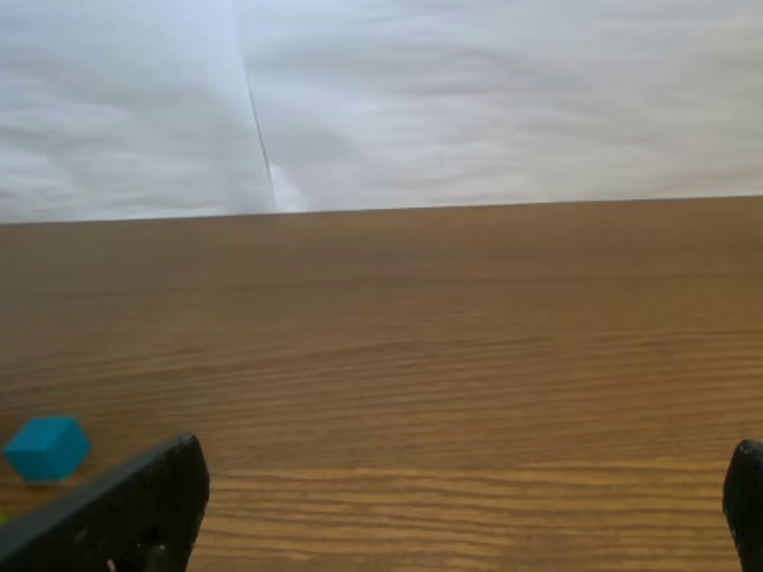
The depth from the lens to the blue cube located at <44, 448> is 30.6 centimetres.
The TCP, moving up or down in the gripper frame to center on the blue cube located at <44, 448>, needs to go 14.6 centimetres down.
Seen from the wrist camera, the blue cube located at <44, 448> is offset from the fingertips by 24.3 centimetres left.
